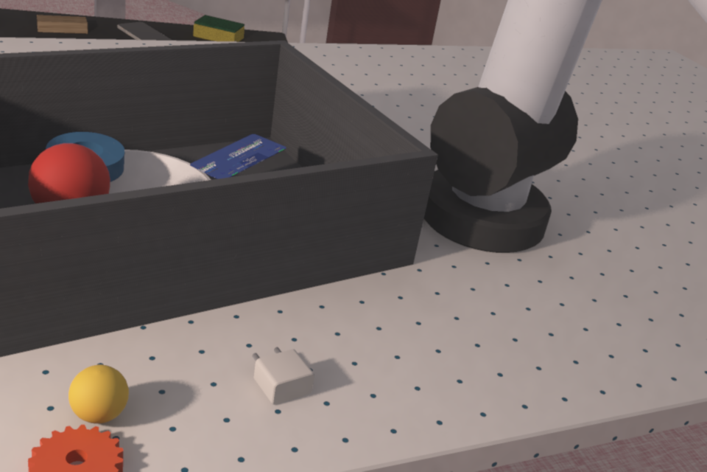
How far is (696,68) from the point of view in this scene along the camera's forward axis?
1552mm

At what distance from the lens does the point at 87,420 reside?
559mm

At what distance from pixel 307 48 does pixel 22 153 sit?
57.5 cm

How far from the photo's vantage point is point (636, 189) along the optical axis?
1.044 meters

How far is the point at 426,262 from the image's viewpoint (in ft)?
2.693

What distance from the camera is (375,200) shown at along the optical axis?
740 millimetres

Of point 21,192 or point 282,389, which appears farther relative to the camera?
point 21,192

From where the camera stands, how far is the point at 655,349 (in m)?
0.752

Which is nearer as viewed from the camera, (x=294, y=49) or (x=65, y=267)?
(x=65, y=267)

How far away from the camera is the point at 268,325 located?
697 mm

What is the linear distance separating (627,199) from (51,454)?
74.0 centimetres

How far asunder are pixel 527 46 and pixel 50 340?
48.6 cm

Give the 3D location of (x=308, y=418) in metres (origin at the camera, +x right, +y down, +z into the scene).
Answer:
(-0.033, 0.134, 0.610)

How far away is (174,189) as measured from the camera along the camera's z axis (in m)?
0.626

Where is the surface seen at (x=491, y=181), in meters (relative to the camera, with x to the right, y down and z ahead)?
(0.136, -0.053, 0.817)

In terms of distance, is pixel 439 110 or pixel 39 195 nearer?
pixel 39 195

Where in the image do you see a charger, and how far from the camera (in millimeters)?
[283, 375], 614 millimeters

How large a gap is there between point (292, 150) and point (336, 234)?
0.253 m
